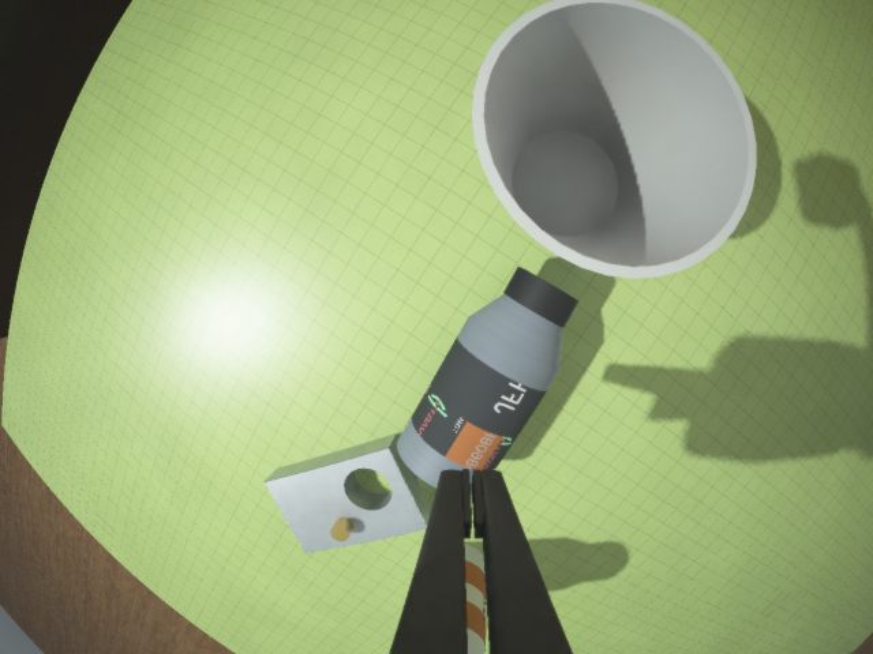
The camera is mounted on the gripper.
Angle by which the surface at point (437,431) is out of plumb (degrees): 60 degrees
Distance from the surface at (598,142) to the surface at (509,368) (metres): 0.12 metres
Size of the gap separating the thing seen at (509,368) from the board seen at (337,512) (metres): 0.01 metres
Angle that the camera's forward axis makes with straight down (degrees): 11 degrees
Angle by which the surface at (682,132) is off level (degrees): 82 degrees
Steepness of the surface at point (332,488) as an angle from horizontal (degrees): 0 degrees
